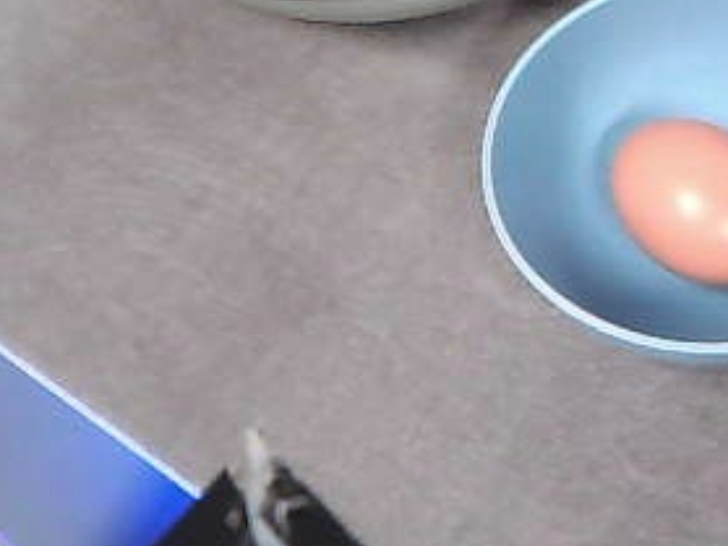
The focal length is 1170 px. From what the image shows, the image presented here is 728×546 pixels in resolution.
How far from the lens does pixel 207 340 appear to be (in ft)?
1.331

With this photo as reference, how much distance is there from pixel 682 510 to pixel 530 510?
0.140 feet

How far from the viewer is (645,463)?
0.360 m

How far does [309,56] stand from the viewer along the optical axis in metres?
0.445

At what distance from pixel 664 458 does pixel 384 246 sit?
0.373ft

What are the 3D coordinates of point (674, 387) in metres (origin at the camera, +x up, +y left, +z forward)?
(-0.035, -0.093, 0.367)

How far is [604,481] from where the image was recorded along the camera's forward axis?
1.181ft

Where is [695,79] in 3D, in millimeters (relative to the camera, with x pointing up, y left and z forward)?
(61, -103, 382)

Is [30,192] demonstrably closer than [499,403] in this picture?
No

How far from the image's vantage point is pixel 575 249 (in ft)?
1.230

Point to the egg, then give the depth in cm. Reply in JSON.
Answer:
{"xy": [703, 205], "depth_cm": 35.1}

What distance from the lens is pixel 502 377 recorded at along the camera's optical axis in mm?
380

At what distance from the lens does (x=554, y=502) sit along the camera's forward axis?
36.0cm

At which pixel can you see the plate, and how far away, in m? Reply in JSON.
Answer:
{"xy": [551, 116], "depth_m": 0.372}

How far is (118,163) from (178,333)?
3.05 inches

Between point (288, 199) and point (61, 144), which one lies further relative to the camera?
point (61, 144)

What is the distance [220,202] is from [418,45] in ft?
0.306

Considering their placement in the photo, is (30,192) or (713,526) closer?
(713,526)

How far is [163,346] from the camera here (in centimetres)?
40.8
